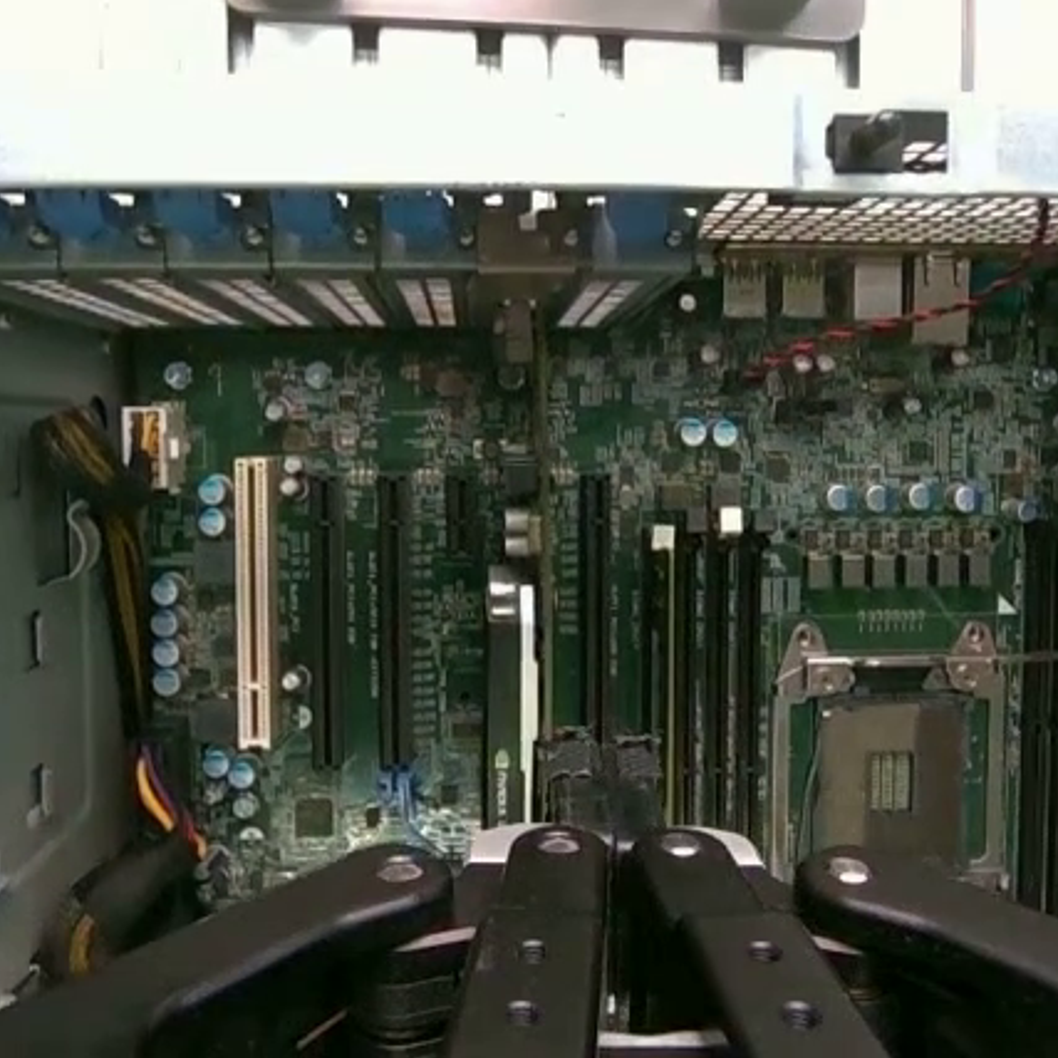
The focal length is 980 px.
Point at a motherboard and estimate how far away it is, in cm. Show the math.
Location: (707, 533)
Endpoints: (151, 590), (1025, 570)
Size in the image = √((1025 - 151)² + (590 - 570)²) = 874 px
Actual size ≈ 27.3 cm
Distance from the camera = focal length · actual size / size in the image = 980 · 27.3 / 874 = 30.6 cm
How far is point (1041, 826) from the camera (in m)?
0.314
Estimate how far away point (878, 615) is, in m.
0.309
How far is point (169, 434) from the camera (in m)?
0.275
